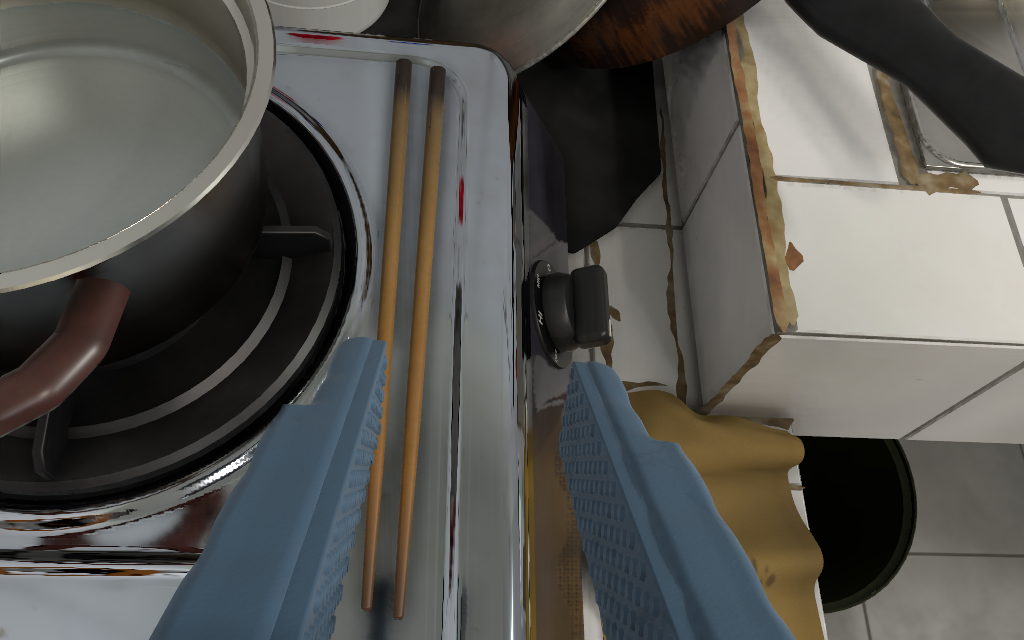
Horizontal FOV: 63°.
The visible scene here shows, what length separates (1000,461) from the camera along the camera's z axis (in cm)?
125.7

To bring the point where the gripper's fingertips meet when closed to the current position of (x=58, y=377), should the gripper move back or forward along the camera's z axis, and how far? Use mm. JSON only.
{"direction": "forward", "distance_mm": 34}

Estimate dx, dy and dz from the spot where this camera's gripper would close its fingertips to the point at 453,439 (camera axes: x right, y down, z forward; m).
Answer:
(-0.015, 0.031, 0.143)

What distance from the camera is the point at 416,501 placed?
337mm

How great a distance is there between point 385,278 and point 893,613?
1036mm

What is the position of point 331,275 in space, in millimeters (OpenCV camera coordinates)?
(-80, -20, 372)

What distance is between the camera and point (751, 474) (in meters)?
0.455

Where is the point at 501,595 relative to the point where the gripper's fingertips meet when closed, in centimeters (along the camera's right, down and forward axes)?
(0.5, 8.8, 11.7)

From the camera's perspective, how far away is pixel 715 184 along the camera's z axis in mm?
470

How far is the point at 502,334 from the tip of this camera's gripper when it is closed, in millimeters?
169

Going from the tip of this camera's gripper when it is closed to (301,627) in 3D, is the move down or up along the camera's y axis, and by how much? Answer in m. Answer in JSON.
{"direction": "down", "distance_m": 0.017}

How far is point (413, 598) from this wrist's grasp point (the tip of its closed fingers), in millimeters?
145

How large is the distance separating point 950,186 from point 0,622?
0.463 meters

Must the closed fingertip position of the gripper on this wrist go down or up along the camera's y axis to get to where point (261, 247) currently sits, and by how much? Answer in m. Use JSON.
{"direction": "up", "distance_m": 0.051}

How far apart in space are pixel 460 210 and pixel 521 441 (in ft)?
0.382

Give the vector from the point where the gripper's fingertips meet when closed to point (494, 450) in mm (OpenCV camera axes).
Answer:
(2, 36, 142)

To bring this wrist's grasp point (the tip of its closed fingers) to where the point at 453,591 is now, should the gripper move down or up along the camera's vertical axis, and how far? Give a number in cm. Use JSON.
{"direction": "down", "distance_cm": 8.5}

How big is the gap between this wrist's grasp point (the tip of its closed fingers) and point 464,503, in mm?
141

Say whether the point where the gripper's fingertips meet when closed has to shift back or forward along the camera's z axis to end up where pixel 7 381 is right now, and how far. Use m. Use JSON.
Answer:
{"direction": "forward", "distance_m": 0.030}

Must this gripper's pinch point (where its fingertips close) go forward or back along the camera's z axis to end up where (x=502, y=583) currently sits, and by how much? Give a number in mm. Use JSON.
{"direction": "forward", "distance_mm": 119}
